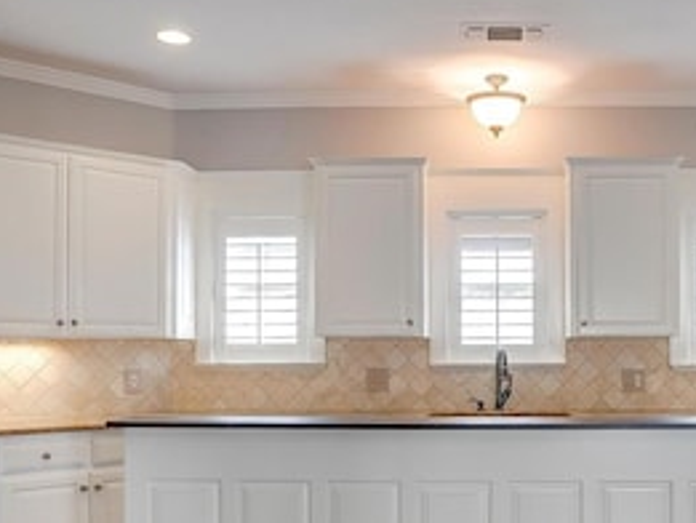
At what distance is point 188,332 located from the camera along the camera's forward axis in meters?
4.86

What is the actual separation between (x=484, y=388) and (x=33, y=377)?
2.37m

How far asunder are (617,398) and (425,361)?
1103mm

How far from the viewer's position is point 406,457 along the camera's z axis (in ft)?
7.89

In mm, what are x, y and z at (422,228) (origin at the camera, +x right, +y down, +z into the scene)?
(417, -171, 4557)

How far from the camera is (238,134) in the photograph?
5098 mm

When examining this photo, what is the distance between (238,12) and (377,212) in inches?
48.2

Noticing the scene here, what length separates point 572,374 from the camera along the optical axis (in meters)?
4.57

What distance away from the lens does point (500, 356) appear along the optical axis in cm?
447

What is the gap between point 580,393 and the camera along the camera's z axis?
4.54 m

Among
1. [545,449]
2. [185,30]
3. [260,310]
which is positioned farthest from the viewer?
[260,310]

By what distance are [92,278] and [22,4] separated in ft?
4.27

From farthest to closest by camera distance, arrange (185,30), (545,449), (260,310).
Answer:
(260,310) > (185,30) > (545,449)

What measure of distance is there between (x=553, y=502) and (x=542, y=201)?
2659mm

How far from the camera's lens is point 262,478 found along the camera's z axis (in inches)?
98.0

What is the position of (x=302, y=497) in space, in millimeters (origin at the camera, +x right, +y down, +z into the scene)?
(-124, 689, 2457)

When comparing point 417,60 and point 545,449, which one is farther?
point 417,60

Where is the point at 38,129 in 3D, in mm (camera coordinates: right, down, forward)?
(-1536, -648, 4804)

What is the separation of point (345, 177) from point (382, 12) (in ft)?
3.54

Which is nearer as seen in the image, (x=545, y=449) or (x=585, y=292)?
(x=545, y=449)

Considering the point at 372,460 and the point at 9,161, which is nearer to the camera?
the point at 372,460

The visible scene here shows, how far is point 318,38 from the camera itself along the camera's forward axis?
4107 millimetres

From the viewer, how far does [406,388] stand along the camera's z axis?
15.5 feet
